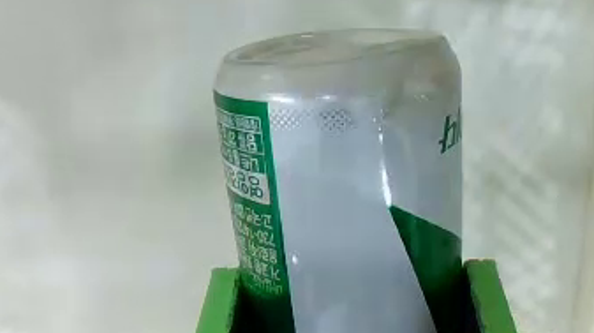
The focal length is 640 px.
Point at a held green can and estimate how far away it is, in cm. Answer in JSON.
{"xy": [349, 295], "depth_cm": 12.0}
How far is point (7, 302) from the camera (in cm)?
24.7
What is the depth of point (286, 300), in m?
0.123
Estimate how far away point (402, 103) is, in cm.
11.5
